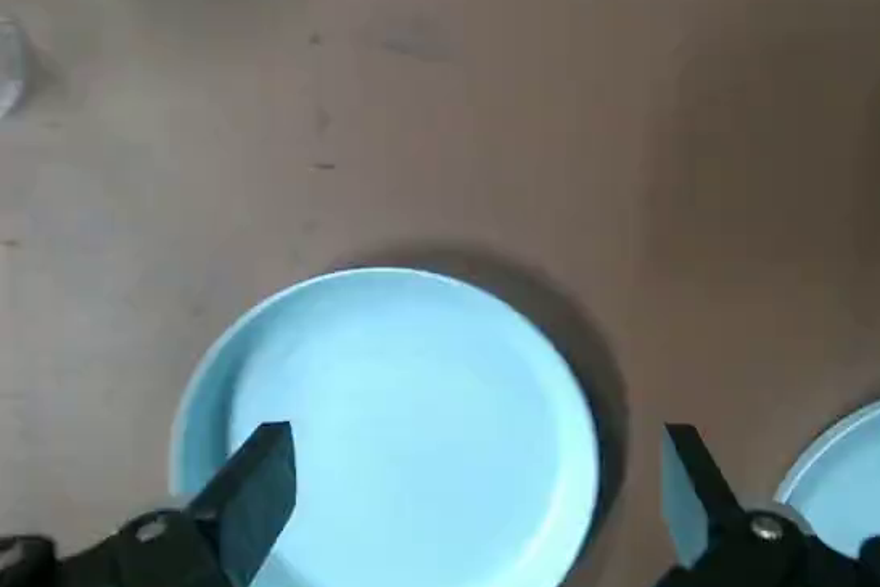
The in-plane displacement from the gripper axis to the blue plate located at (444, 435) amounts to 1.0 in left and 2.5 in down.
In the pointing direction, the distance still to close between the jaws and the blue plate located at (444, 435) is 5.0 in.
